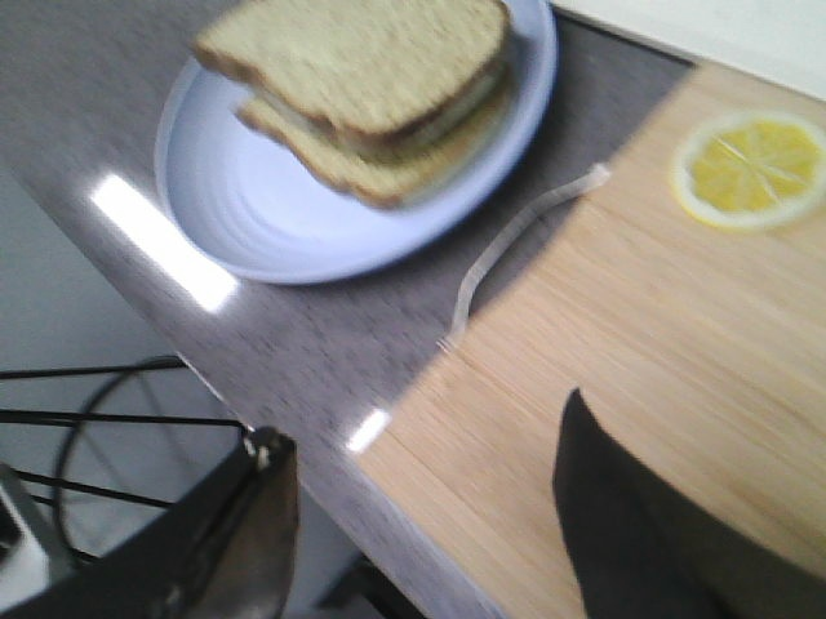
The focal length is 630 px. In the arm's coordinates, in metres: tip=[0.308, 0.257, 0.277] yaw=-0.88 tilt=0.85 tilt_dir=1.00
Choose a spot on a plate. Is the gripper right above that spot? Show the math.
Plate: pixel (236, 192)
Where the gripper would land: (553, 533)
Offset right in the image ≈ -0.162 m
Offset up in the image ≈ 0.195 m
Image right, in the arm's axes = (cos(yaw), sin(yaw)) = (cos(-0.88), sin(-0.88)) = (0.637, -0.771)
Image up, in the arm's axes = (-sin(yaw), cos(yaw)) = (0.771, 0.637)
Move = offset right × image right + offset up × image up = -0.162 × (0.637, -0.771) + 0.195 × (0.771, 0.637) = (0.047, 0.249) m
Target = tip + move = (0.308, 0.257) + (0.047, 0.249) = (0.355, 0.506) m
Distance to move = √(0.047² + 0.249²) = 0.253 m
Lined up (within 0.02 m)? 0.253 ≥ 0.02, so no
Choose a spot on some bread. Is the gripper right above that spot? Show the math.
Bread: pixel (359, 71)
Where the gripper would land: (553, 533)
Offset right in the image ≈ -0.059 m
Offset up in the image ≈ 0.203 m
Image right, in the arm's axes = (cos(yaw), sin(yaw)) = (cos(-0.88), sin(-0.88)) = (0.637, -0.771)
Image up, in the arm's axes = (-sin(yaw), cos(yaw)) = (0.771, 0.637)
Move = offset right × image right + offset up × image up = -0.059 × (0.637, -0.771) + 0.203 × (0.771, 0.637) = (0.119, 0.175) m
Target = tip + move = (0.308, 0.257) + (0.119, 0.175) = (0.427, 0.432) m
Distance to move = √(0.119² + 0.175²) = 0.212 m
Lined up (within 0.02 m)? 0.212 ≥ 0.02, so no
